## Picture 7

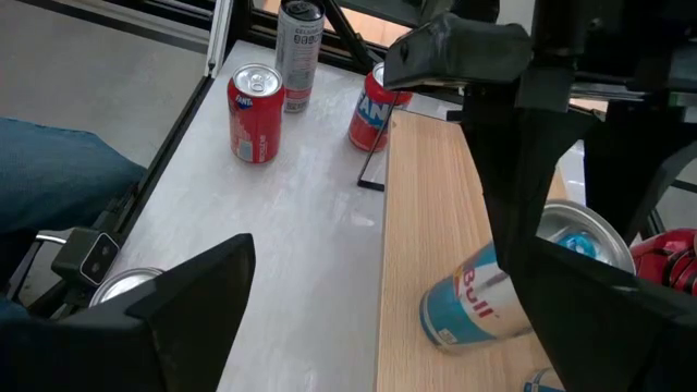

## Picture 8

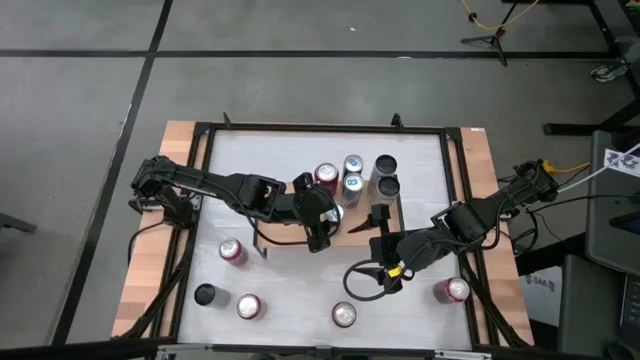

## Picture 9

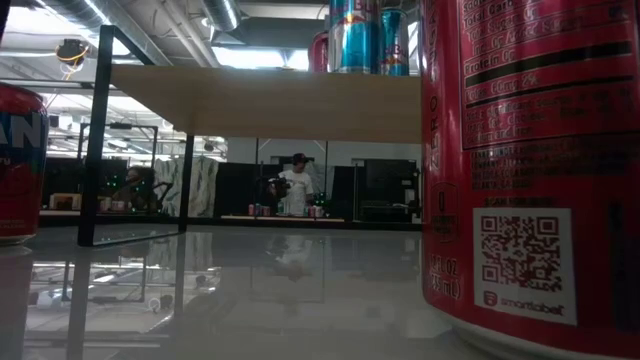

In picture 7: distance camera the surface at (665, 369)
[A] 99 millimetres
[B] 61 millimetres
[B] 61 millimetres
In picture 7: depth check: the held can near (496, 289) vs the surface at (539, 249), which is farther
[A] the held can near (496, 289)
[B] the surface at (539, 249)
[A] the held can near (496, 289)
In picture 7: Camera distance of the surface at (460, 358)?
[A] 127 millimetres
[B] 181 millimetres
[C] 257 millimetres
[C] 257 millimetres
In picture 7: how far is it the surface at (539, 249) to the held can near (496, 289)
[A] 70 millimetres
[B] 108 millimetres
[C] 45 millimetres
[B] 108 millimetres
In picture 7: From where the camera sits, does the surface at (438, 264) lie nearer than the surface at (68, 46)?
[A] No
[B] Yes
[B] Yes
